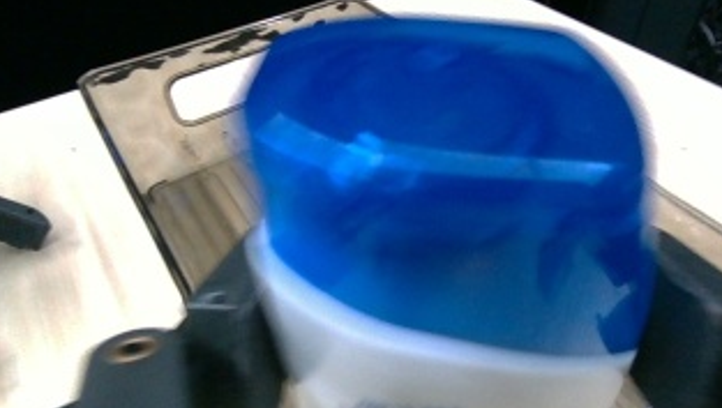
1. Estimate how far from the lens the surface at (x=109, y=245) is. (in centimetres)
It's about 27.6 centimetres away.
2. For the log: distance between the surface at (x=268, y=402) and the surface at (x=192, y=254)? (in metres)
~0.201 metres
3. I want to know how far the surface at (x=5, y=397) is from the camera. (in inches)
Close to 8.7 inches.
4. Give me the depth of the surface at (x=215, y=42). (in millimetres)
Looks like 275 millimetres.
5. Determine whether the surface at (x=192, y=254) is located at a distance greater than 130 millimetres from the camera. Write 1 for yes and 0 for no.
1
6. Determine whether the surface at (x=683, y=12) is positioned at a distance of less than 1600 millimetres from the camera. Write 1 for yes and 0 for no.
1
